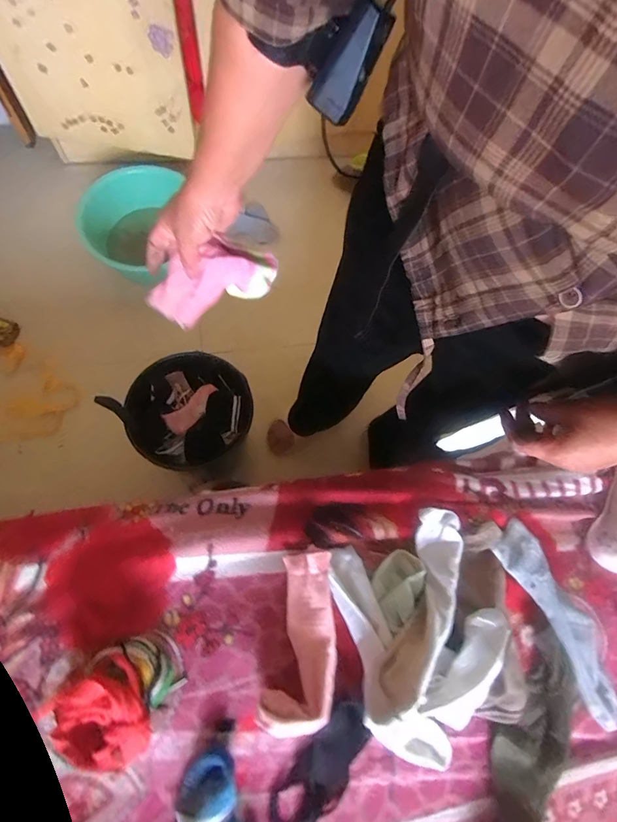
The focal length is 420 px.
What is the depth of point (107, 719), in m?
0.388
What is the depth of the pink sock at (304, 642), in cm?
47.5
